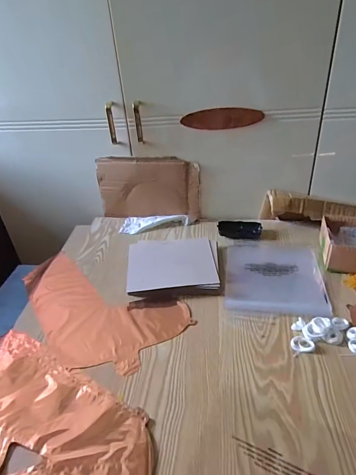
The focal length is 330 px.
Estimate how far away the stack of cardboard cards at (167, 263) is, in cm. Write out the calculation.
Endpoints: (127, 270), (218, 265)
Physical size: about 20.3 cm
Apparent size = sqrt((218 - 127)^2 + (270 - 265)^2) = 91 px
Distance = focal length * physical size / apparent size = 330 * 20.3 / 91 = 73.6 cm
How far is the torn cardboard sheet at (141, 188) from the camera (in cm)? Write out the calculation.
Endpoints: (99, 188), (200, 188)
Physical size: about 27.0 cm
Apparent size = 200 - 99 = 101 px
Distance = focal length * physical size / apparent size = 330 * 27.0 / 101 = 88.2 cm
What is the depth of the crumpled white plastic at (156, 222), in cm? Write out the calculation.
Endpoints: (121, 226), (192, 222)
Physical size: about 19.4 cm
Apparent size = sqrt((192 - 121)^2 + (226 - 222)^2) = 71 px
Distance = focal length * physical size / apparent size = 330 * 19.4 / 71 = 90.2 cm
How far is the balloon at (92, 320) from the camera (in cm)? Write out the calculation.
Endpoints: (28, 274), (178, 335)
Physical size: about 33.8 cm
Apparent size = sqrt((178 - 28)^2 + (335 - 274)^2) = 162 px
Distance = focal length * physical size / apparent size = 330 * 33.8 / 162 = 68.9 cm
